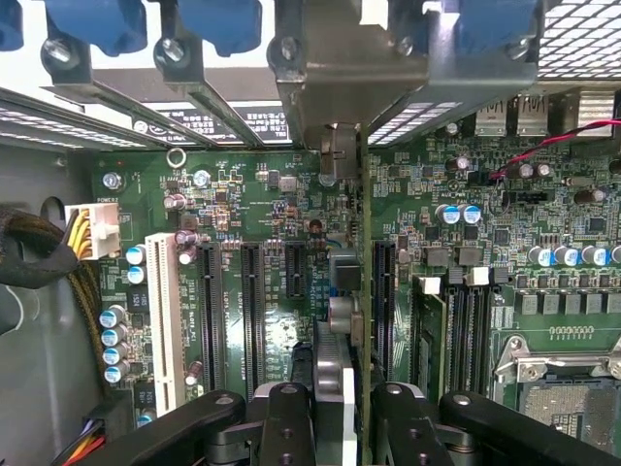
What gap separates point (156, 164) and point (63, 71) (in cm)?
11.1

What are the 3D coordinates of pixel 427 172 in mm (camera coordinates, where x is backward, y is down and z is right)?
(-178, -30, 55)

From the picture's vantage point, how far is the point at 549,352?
0.19m

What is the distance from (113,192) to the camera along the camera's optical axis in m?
0.18

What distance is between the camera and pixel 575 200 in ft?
0.59

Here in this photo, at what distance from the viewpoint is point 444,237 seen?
18.1 centimetres

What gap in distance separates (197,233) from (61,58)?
0.12 metres

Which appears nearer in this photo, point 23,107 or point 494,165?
point 23,107

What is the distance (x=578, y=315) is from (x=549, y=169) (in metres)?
0.08

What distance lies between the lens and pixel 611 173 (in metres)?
0.18

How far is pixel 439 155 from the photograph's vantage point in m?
0.18

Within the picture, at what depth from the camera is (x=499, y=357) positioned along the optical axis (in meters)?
0.19

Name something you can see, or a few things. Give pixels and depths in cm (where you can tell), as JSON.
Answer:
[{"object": "gpu", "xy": [347, 320]}, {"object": "processor socket", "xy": [563, 379], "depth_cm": 18.7}, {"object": "green motherboard", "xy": [262, 209], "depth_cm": 17.9}, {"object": "metal slot brackets", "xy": [335, 68], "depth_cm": 6.9}]

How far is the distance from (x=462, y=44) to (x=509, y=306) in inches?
6.14

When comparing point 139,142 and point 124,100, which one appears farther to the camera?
point 139,142

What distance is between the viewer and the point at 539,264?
0.602ft

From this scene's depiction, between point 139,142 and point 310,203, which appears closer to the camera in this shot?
point 139,142

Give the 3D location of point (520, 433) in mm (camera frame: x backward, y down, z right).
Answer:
(-81, 42, 45)
